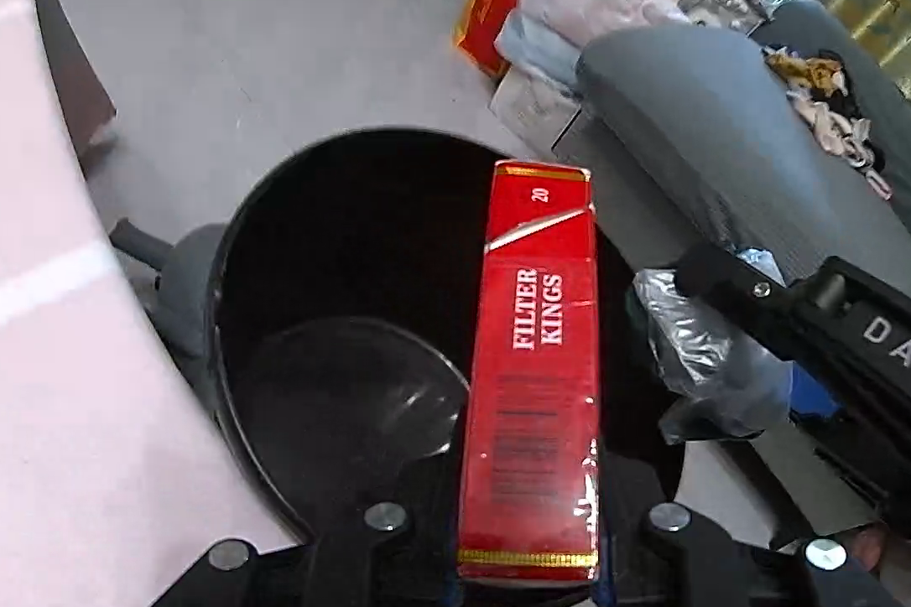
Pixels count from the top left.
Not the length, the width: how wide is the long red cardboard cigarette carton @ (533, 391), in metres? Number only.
0.024
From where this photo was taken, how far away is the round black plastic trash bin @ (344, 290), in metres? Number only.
0.335
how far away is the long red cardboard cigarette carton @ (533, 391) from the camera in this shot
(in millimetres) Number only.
92
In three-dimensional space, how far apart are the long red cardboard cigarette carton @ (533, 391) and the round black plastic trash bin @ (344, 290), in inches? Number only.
10.7
